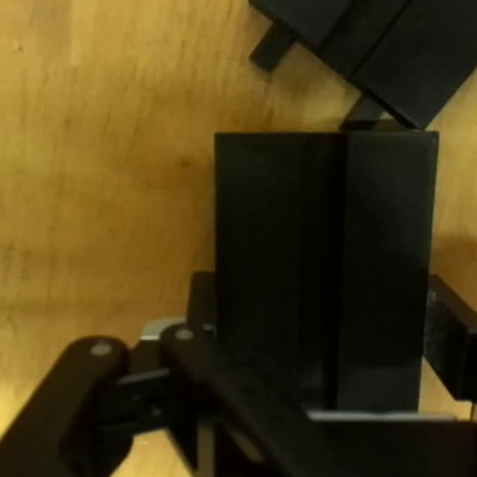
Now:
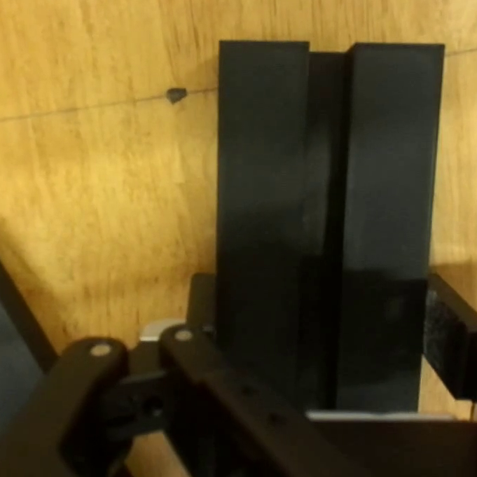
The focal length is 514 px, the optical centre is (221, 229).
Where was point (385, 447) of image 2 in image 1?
on the gripper
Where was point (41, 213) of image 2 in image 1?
out of view
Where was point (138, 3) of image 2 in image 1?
out of view
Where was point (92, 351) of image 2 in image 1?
on the gripper
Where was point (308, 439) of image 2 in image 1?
on the gripper
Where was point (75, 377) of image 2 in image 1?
on the gripper
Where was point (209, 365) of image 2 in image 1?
on the gripper
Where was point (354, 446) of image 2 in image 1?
on the gripper
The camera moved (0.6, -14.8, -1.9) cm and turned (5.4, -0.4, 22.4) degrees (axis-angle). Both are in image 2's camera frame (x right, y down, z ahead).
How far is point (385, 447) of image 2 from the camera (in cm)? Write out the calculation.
In image 1: it moves with the camera, so can't triangulate
Depth by eye ≈ 8.8 cm
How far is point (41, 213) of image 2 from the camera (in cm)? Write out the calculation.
In image 1: out of view, so can't triangulate
Depth by eye ≈ 16.4 cm
